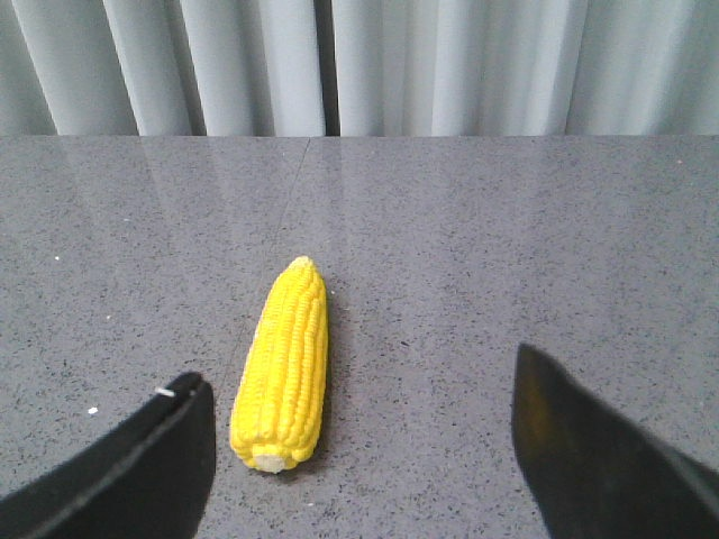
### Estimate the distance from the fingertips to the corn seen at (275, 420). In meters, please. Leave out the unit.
0.197

